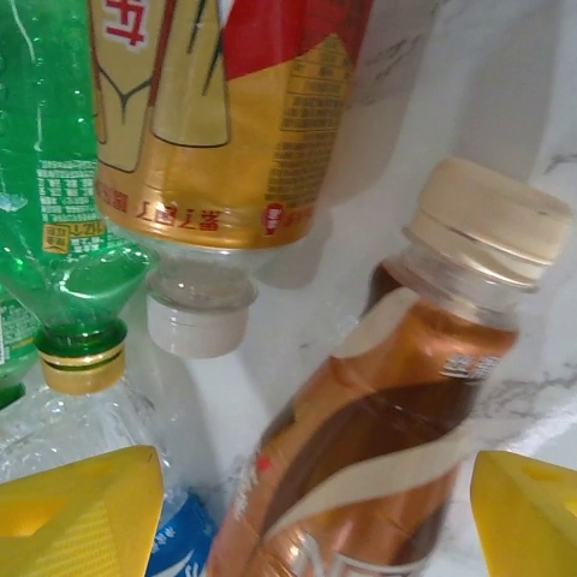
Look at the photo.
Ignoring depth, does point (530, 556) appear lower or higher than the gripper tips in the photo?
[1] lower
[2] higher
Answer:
1
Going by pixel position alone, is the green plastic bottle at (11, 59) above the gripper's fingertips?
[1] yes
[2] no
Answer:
1
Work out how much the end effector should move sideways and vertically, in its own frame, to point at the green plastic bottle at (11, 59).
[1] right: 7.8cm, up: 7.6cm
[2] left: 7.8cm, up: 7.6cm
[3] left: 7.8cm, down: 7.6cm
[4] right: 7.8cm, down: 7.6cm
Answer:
2
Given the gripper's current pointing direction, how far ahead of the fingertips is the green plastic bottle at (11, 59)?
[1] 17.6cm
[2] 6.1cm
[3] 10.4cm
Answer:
2
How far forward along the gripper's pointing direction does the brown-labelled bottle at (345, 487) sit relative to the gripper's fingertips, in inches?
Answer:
0.4in
